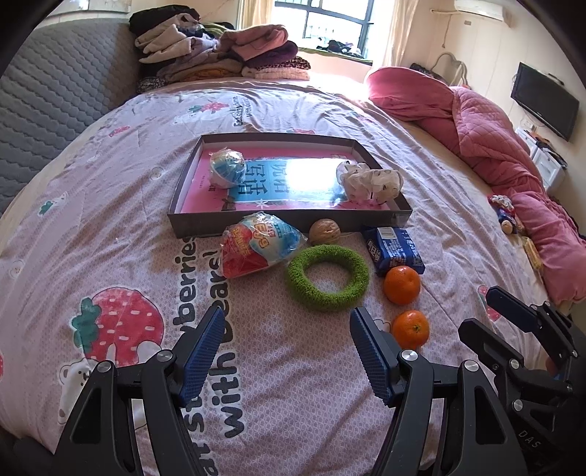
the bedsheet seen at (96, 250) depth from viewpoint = 0.204 m
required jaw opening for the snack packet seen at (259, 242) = 0.050 m
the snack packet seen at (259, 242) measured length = 0.071 m
